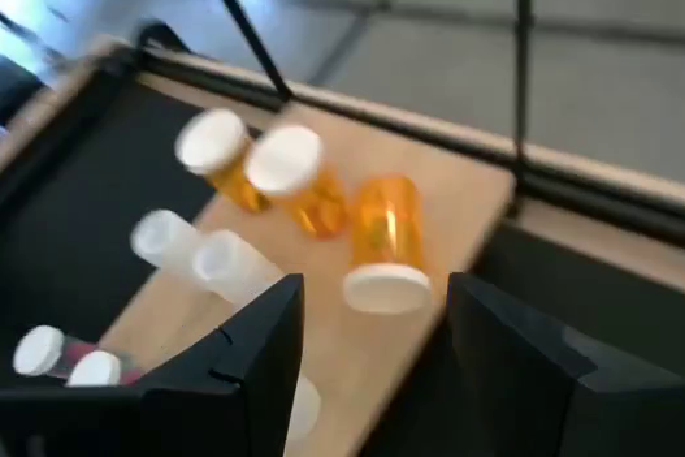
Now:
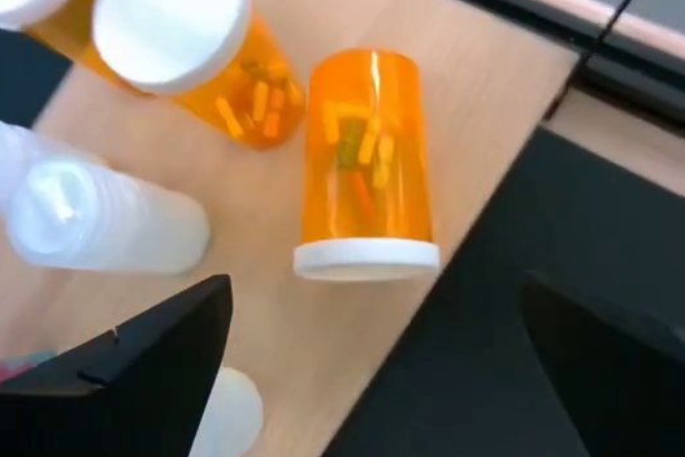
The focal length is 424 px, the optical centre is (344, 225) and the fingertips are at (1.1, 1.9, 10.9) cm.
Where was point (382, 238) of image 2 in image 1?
[394, 265]
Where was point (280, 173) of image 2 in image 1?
[335, 255]
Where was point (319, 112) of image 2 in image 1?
[359, 210]
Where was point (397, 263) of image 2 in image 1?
[401, 278]
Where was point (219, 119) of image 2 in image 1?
[301, 221]
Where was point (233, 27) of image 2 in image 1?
[315, 165]
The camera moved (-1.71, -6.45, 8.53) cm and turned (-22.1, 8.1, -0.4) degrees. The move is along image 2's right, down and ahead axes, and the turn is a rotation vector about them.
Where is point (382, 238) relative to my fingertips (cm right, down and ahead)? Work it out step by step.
In image 1: (394, 265)
Lens distortion: small
With the camera's turn undone = (394, 265) rotated by (22.1, -8.1, 0.4) degrees = (334, 98)
Disparity in y = 98 - 238 = -140 px
Pixels from centre = 98 - 225 = -127 px
Depth = (focal length * move down - pixels from centre * move ahead) / disparity = (424 * (-6.45) - (-127) * 8.53) / (-140) = (-2734.8 - (-1083.31)) / (-140) = -1651.49 / (-140) = 11.8 cm
Right of the camera = (x - centre x) * depth / focal length = (382 - 344) * 11.8 / 424 = 1.1 cm
Down from the camera = (y - centre y) * depth / focal length = (238 - 225) * 11.8 / 424 = 0.4 cm
From the fingertips = (right, down, depth) - fingertips = (1.1, 0.4, 11.8) - (1.1, 1.9, 10.9) = (0.0, -1.5, 0.9) cm
Between the fingers? maybe
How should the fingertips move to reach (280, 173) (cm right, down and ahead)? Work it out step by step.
In image 1: (335, 255)
Lens distortion: small
With the camera's turn undone = (335, 255) rotated by (22.1, -8.1, 0.4) degrees = (272, 85)
Disparity in y = 85 - 173 = -88 px
Pixels from centre = 85 - 225 = -140 px
Depth = (focal length * move down - pixels from centre * move ahead) / disparity = (424 * (-6.45) - (-140) * 8.53) / (-88) = (-2734.8 - (-1194.2)) / (-88) = -1540.6 / (-88) = 17.5 cm
Right of the camera = (x - centre x) * depth / focal length = (280 - 344) * 17.5 / 424 = -2.6 cm
Down from the camera = (y - centre y) * depth / focal length = (173 - 225) * 17.5 / 424 = -2.1 cm
From the fingertips = (right, down, depth) - fingertips = (-2.6, -2.1, 17.5) - (1.1, 1.9, 10.9) = (-3.7, -4.0, 6.6) cm
Between the fingers? no
